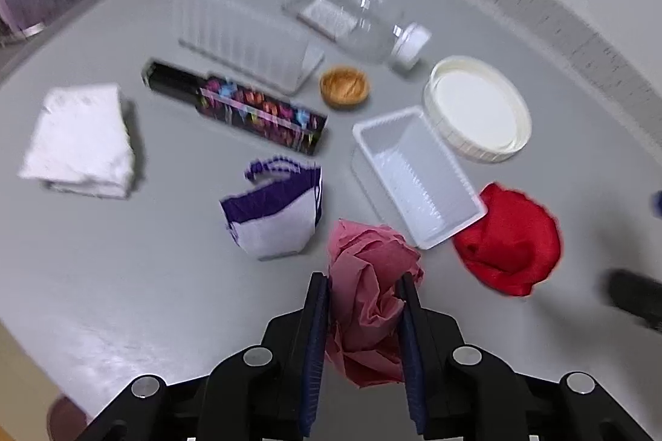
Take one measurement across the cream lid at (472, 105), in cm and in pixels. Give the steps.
Physical size ≈ 9.7 cm
Edges: (435, 63), (515, 153)
Size in pixels = sqrt((515 - 435)^2 + (153 - 63)^2) = 120 px
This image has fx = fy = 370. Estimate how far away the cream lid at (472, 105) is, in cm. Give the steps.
Depth = focal length * physical size / size in pixels = 370 * 9.7 / 120 = 29.9 cm
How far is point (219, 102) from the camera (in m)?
0.206
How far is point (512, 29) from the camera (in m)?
0.389
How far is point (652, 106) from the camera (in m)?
0.374
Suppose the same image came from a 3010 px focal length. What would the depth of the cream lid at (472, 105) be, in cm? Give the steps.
Depth = focal length * physical size / size in pixels = 3010 * 9.7 / 120 = 243.3 cm
